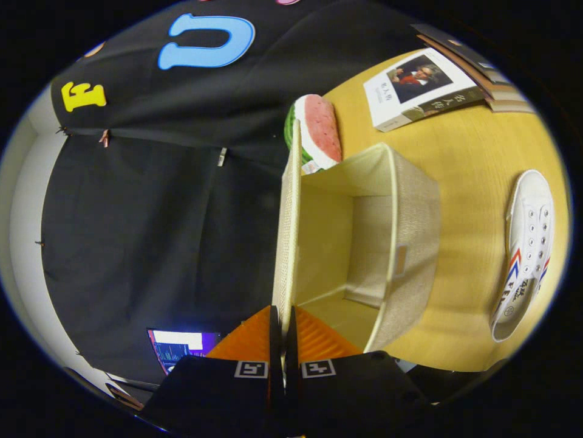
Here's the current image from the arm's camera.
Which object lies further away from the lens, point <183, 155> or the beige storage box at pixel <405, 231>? Point <183, 155>, by depth.
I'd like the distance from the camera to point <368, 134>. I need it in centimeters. 42.5 centimeters from the camera.
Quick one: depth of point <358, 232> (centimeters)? Approximately 41.5 centimeters.
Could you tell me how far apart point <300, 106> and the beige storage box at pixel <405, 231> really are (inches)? Just about 18.3 inches.
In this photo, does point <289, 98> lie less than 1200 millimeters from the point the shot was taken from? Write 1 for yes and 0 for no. 1
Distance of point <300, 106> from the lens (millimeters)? It's 459 millimeters away.
